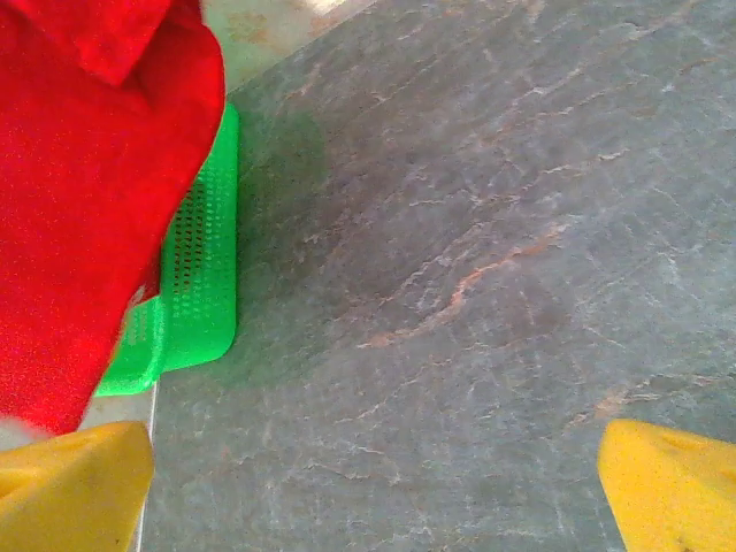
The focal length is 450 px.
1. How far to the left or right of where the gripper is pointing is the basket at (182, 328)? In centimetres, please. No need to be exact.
Left by 18cm.
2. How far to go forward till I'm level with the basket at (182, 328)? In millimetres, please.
Around 284mm.
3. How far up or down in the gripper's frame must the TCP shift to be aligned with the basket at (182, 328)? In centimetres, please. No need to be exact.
Down by 16cm.
